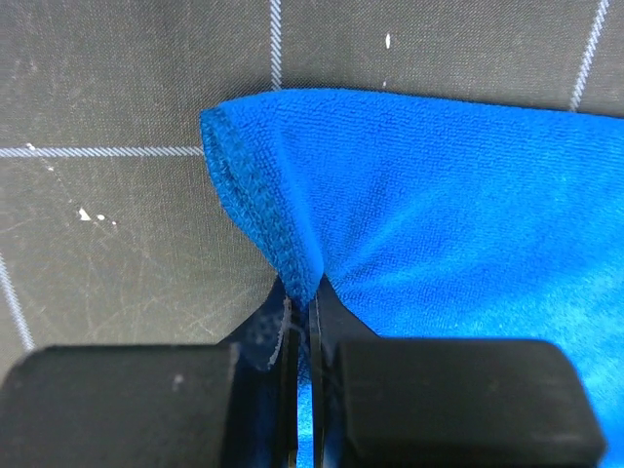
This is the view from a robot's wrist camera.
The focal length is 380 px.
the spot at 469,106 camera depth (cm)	12.8
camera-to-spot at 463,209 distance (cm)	14.1
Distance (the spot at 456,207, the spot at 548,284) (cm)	5.6
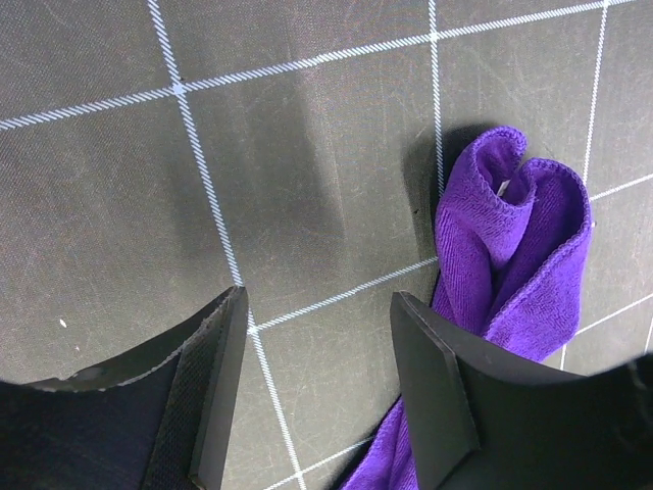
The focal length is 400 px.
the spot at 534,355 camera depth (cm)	21.2
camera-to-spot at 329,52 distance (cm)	15.8
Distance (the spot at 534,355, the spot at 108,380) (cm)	21.0
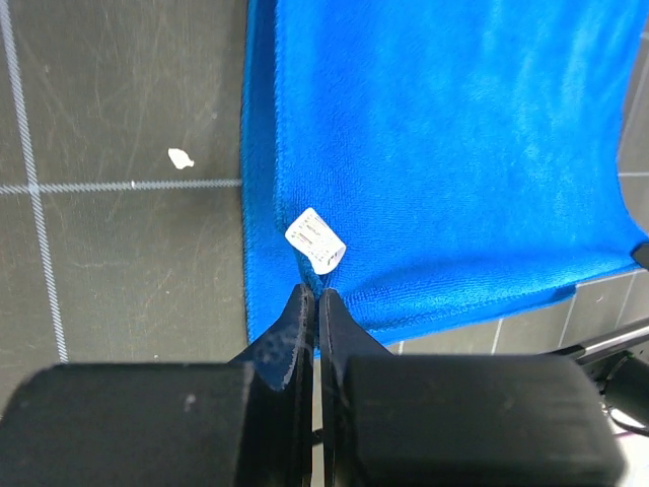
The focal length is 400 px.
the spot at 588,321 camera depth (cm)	42.2
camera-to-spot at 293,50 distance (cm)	18.8
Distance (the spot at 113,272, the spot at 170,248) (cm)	2.8
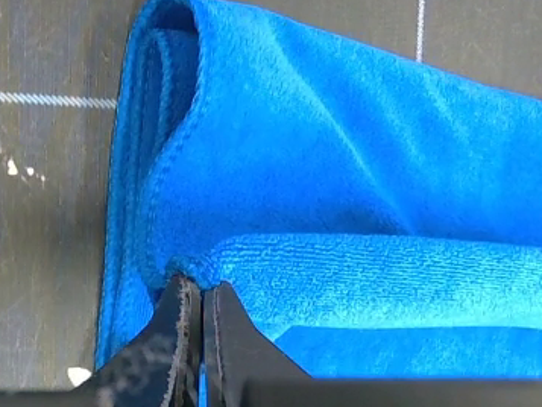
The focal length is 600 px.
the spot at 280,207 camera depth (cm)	21.6
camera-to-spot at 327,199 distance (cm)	22.9
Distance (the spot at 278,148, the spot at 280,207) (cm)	2.1
